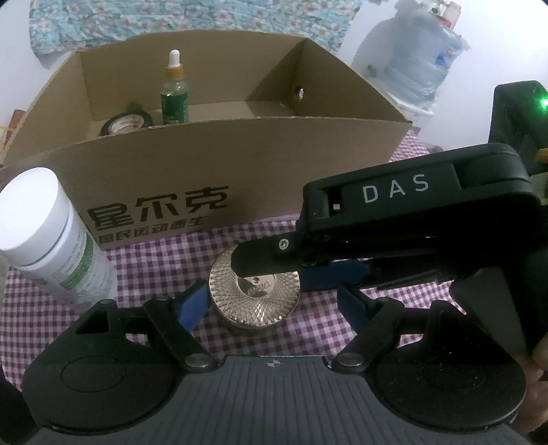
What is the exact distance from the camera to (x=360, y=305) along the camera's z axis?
0.103 meters

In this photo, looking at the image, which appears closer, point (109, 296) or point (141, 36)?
point (109, 296)

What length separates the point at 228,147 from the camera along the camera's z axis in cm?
13.6

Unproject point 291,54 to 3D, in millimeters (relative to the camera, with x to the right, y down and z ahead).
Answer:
(23, -226, 285)

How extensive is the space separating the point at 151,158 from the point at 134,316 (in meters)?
0.082

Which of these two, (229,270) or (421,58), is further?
(421,58)

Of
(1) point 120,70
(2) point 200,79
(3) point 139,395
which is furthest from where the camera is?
(2) point 200,79

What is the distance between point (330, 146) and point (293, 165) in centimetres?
2.9

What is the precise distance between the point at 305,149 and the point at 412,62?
96.8 cm

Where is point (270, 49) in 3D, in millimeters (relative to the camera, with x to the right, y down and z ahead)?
(-6, -224, 272)

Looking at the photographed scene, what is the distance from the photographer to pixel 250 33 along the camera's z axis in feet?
0.802

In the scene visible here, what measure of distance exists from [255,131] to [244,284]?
0.275 feet

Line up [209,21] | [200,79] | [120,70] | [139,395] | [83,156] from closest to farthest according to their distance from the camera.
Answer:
[139,395], [83,156], [120,70], [200,79], [209,21]

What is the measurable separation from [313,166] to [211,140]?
0.081m

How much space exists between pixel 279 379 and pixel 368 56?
46.77 inches

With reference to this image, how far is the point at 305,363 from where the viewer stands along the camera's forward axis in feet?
0.199

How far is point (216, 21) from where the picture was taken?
2.124 ft

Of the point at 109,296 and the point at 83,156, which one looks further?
the point at 109,296

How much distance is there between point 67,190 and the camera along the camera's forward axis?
10.7 centimetres

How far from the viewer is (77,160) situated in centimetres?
9.7

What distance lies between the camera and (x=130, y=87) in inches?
9.39

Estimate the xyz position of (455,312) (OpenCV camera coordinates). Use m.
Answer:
(0.069, 0.034, 0.074)

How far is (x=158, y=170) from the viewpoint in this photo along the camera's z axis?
0.428 feet
